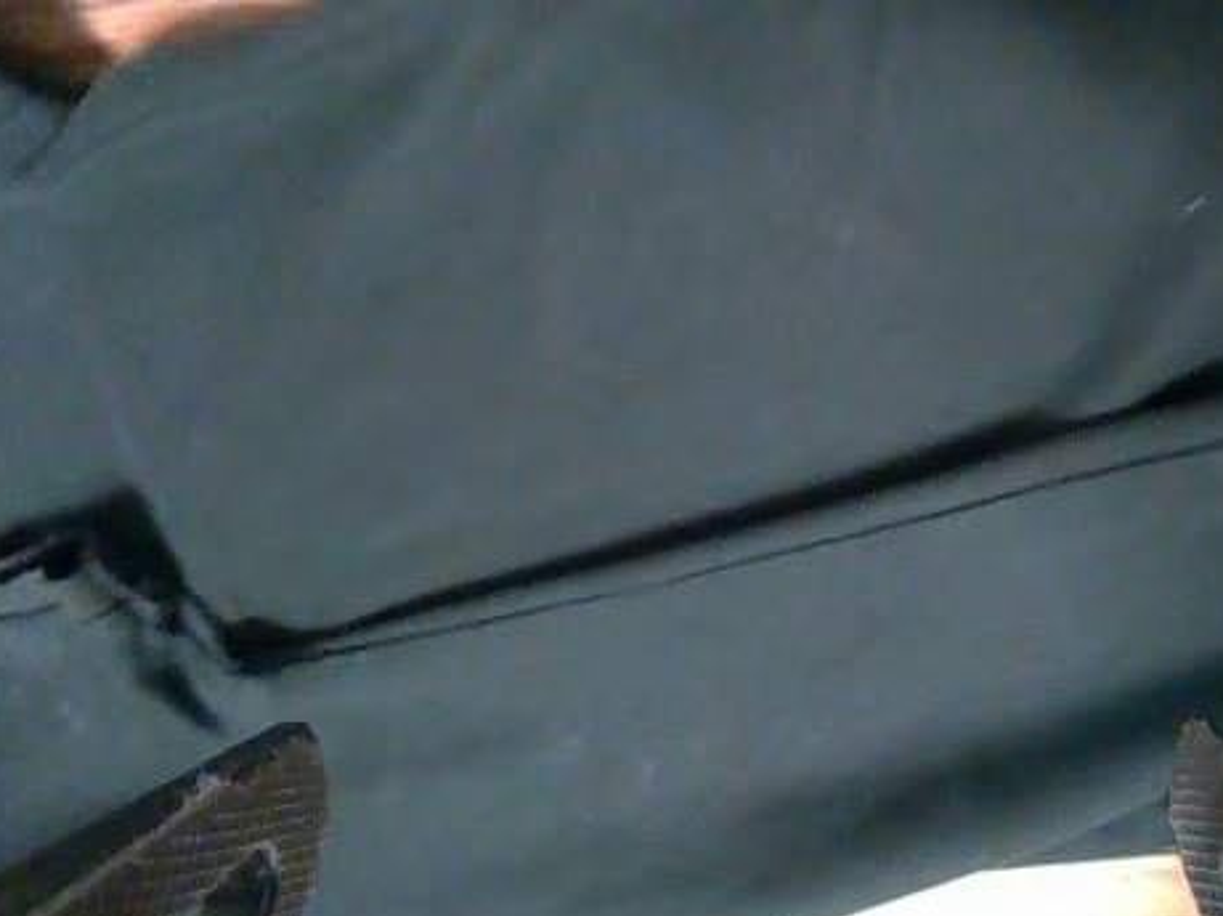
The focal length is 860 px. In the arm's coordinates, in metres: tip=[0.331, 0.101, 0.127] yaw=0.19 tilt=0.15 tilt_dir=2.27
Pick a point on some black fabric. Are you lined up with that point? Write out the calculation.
Black fabric: at (457, 288)
Where the gripper would land: (782, 453)
Gap right in the image ≈ -0.084 m
Gap up in the image ≈ 0.043 m
Image right, in the arm's axes = (cos(yaw), sin(yaw)) = (cos(0.19), sin(0.19)) = (0.982, 0.189)
Image up, in the arm's axes = (-sin(yaw), cos(yaw)) = (-0.189, 0.982)
Move = gap right × image right + gap up × image up = -0.084 × (0.982, 0.189) + 0.043 × (-0.189, 0.982) = (-0.091, 0.026) m
Target = tip + move = (0.331, 0.101) + (-0.091, 0.026) = (0.240, 0.127) m
Length of the move = √((-0.091)² + 0.026²) = 0.095 m
Lined up (within 0.02 m)? 0.095 ≥ 0.02, so no
